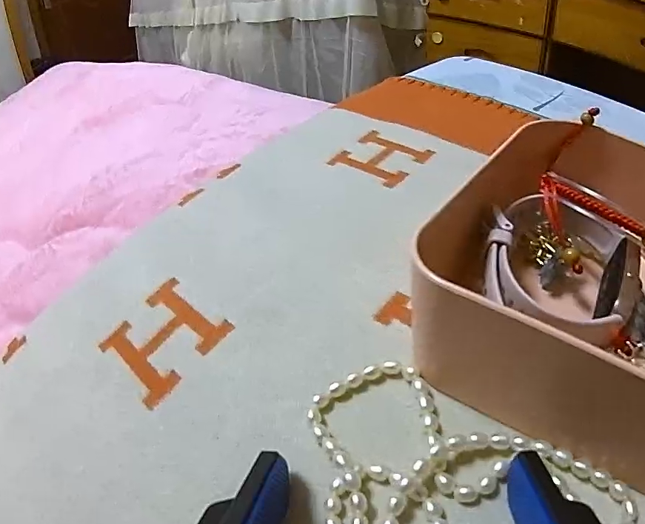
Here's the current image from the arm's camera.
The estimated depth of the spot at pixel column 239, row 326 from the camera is 17 cm.
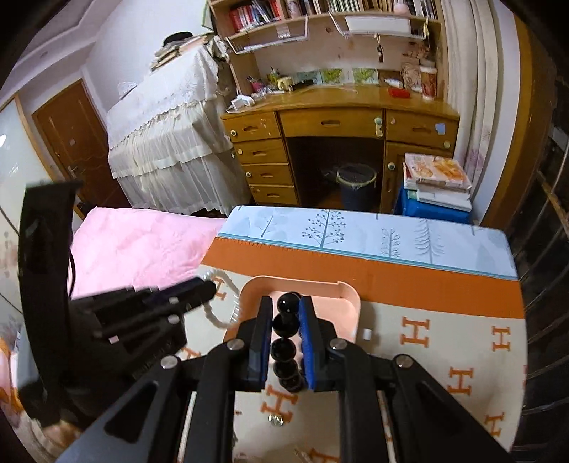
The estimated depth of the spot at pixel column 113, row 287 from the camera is 66 cm.
